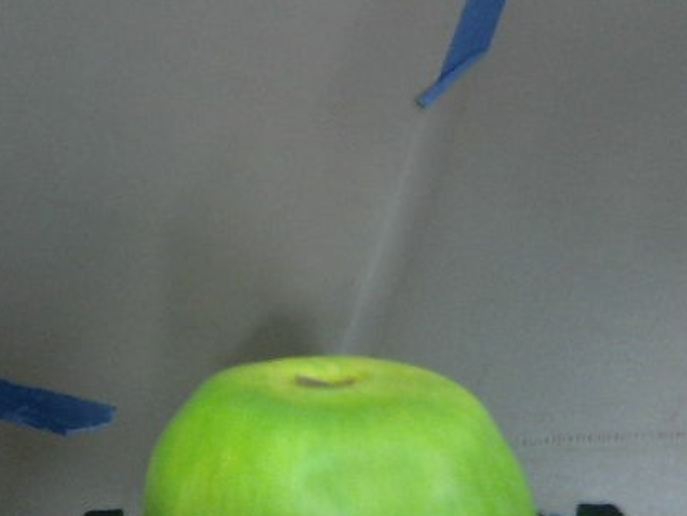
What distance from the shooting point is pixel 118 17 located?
17.2cm

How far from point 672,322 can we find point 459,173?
78mm

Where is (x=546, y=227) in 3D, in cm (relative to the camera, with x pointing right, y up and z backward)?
(5.4, 0.8, -21.0)

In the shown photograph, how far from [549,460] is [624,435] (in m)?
0.024

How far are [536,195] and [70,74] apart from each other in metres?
0.121

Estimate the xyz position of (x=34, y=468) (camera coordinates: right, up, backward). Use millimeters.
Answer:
(-76, -52, -185)

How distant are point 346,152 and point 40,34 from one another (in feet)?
0.251

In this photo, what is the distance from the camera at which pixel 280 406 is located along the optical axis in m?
0.148

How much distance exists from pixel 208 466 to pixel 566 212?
0.394 ft

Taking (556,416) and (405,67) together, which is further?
(556,416)

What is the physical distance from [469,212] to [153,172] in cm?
8.2

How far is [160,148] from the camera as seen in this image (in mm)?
180

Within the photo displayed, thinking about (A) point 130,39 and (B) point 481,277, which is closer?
(A) point 130,39

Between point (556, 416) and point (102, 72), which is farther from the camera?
point (556, 416)

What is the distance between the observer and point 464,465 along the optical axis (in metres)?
0.146

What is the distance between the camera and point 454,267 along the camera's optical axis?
205 millimetres

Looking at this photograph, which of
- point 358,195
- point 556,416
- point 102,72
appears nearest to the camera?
point 102,72

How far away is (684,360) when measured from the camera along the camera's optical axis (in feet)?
0.751

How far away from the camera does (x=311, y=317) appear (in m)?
0.197

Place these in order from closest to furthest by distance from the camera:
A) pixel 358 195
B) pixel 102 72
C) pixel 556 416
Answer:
pixel 102 72, pixel 358 195, pixel 556 416

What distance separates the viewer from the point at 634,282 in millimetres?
220

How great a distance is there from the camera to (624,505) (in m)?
0.232

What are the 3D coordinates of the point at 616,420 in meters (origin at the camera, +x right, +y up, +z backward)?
(0.077, -0.046, -0.226)
